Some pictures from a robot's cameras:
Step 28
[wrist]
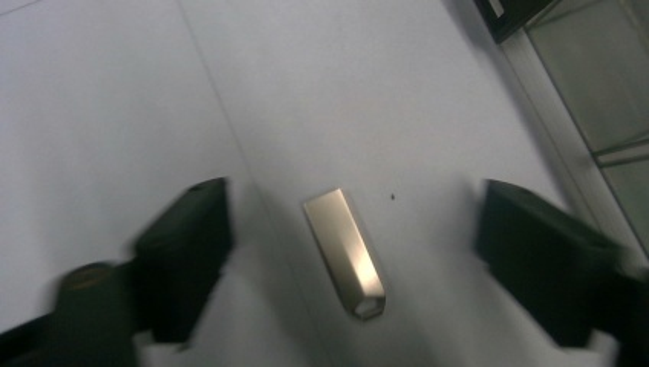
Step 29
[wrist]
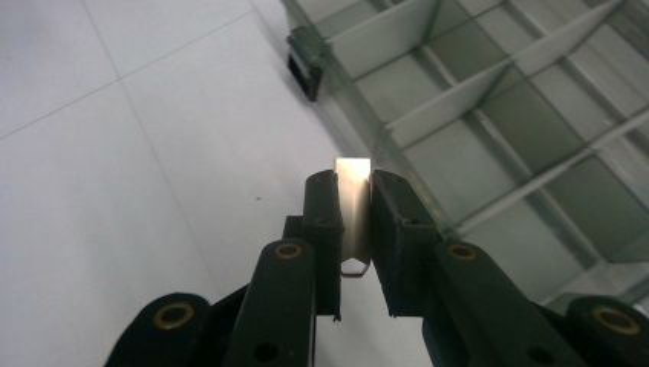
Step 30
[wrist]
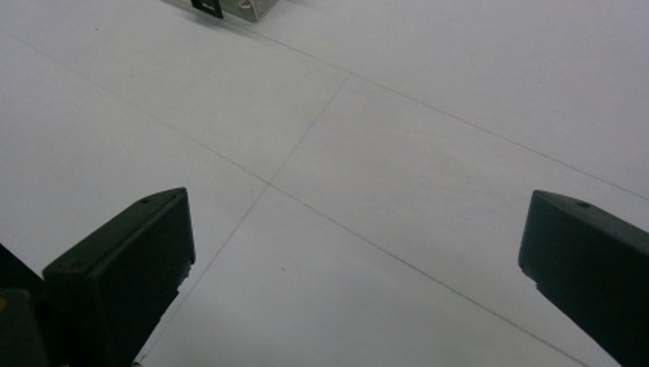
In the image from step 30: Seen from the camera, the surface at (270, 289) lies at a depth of 0.170 m.
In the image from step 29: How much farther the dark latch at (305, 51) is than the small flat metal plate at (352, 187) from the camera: 0.058 m.
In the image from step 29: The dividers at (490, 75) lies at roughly 0.143 m from the camera.
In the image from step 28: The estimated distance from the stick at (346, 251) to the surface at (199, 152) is 0.056 m.
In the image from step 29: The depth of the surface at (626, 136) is 0.169 m.
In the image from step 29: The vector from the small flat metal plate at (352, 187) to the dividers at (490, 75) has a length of 0.091 m.
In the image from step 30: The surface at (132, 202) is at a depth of 0.193 m.
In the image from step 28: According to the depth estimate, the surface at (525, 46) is 0.108 m from the camera.
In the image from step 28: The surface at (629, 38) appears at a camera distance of 0.108 m.
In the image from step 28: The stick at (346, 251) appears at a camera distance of 0.100 m.
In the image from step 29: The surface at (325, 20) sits 0.199 m from the camera.
